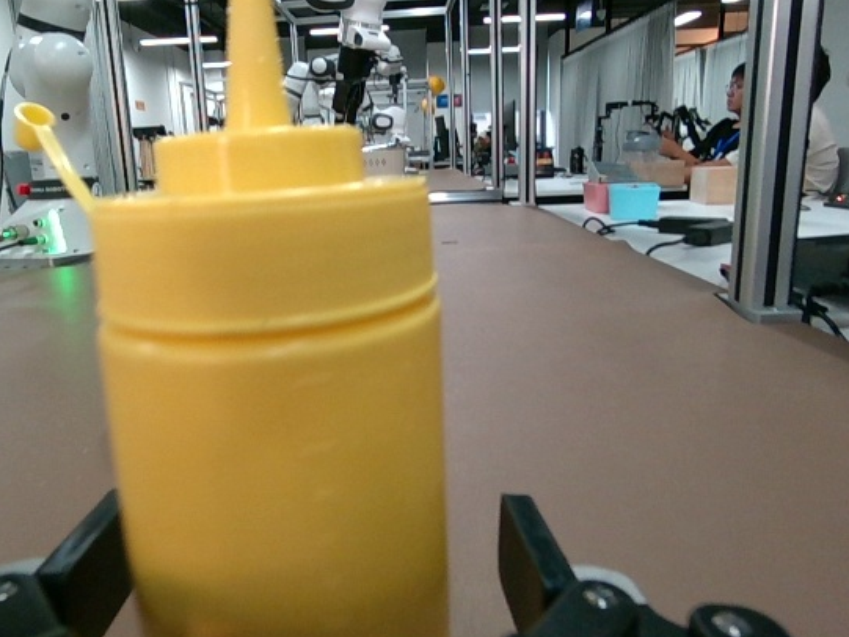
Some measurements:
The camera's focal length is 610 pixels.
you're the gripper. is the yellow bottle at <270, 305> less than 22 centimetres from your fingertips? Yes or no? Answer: Yes
